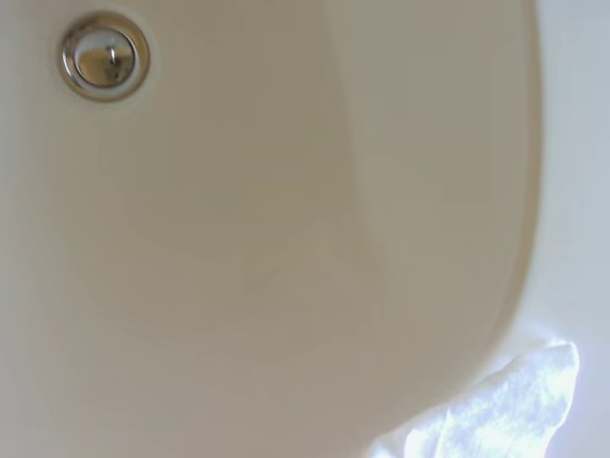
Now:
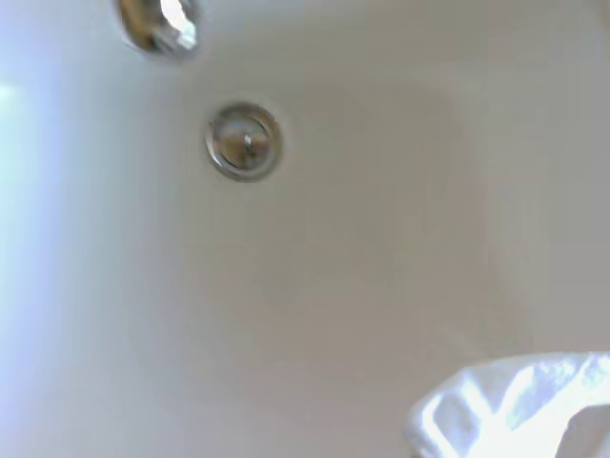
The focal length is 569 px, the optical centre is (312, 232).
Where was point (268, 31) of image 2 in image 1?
out of view
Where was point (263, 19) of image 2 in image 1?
out of view
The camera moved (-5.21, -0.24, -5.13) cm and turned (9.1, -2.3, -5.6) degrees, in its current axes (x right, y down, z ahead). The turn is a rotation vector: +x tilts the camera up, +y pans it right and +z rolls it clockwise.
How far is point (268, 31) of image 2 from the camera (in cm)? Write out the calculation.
Same point in image 1: out of view, so can't triangulate
Depth: about 38.5 cm
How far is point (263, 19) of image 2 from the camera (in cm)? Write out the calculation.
Same point in image 1: out of view, so can't triangulate
Depth: about 38.3 cm
